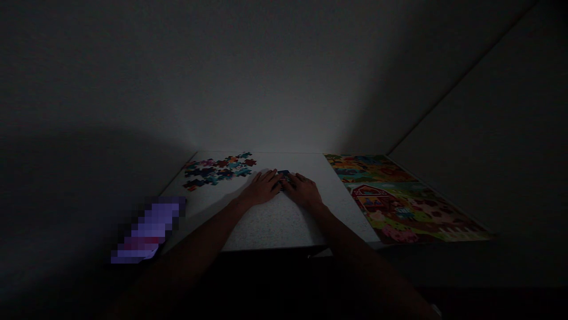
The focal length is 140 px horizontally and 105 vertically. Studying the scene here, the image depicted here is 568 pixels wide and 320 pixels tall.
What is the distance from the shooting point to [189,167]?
0.513 m

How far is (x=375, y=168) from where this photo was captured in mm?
592

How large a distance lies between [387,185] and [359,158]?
206mm

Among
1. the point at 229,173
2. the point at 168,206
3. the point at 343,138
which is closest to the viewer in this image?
the point at 168,206

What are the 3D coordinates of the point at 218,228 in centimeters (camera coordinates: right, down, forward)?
(-13.0, 18.4, 28.4)

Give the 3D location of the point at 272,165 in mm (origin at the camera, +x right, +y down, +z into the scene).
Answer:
(-38, 28, 551)

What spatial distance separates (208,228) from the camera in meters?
0.278

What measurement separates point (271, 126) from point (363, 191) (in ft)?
1.650

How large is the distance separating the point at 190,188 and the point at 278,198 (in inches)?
10.73

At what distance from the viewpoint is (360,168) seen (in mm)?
584

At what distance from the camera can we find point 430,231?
13.96 inches

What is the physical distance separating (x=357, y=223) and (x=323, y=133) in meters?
0.476

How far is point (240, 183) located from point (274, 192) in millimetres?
128

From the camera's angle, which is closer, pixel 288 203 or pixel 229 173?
pixel 288 203

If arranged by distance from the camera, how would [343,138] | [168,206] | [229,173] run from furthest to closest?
[343,138], [229,173], [168,206]

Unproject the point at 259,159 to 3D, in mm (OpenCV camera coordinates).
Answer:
(-91, -4, 583)

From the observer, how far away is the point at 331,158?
0.643 meters

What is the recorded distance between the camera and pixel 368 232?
0.341m

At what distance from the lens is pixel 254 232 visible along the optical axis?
12.63 inches

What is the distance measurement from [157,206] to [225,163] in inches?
10.41

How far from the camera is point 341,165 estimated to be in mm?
590
